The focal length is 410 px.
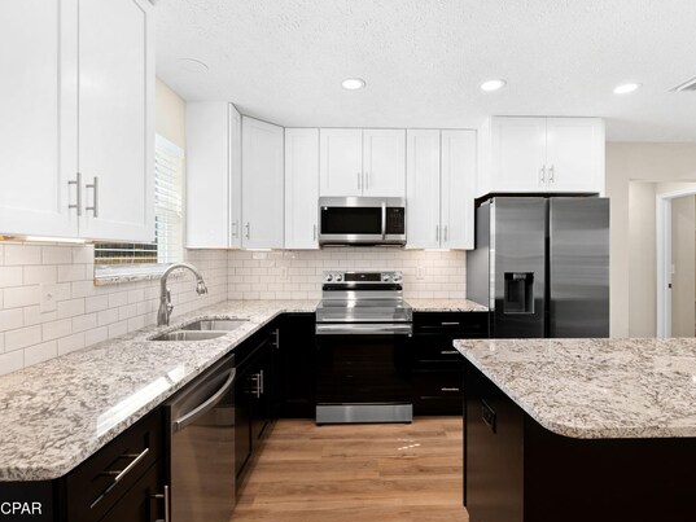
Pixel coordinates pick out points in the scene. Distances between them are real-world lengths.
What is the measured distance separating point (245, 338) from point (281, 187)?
1.64m

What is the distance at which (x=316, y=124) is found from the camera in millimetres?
3389

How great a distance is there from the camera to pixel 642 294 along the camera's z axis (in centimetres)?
483

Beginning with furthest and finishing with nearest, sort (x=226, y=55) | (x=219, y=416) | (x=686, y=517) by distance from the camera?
(x=226, y=55)
(x=219, y=416)
(x=686, y=517)

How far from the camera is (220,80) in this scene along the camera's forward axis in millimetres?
2568

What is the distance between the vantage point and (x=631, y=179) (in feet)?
12.4

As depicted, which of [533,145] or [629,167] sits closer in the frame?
[533,145]

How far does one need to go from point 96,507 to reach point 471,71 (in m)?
2.55

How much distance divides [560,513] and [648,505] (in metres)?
0.23

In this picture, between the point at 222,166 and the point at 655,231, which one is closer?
the point at 222,166

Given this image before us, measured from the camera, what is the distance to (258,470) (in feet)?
8.18

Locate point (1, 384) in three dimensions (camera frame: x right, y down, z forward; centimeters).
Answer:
(-109, 39, 133)

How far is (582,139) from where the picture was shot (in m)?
3.12

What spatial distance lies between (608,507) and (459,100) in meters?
2.50

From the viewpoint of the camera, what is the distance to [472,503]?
1648 millimetres

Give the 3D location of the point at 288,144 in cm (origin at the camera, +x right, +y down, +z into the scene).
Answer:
(-50, -100, 347)

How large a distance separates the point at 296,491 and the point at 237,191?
205 centimetres

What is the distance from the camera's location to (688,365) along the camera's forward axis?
1.35 metres

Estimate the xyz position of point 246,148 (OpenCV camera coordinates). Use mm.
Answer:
(-787, -885, 3195)

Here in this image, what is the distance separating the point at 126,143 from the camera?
4.94 ft

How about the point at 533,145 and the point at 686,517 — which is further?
the point at 533,145

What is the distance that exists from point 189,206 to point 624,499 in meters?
2.83

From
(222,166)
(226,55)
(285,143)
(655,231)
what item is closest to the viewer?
(226,55)
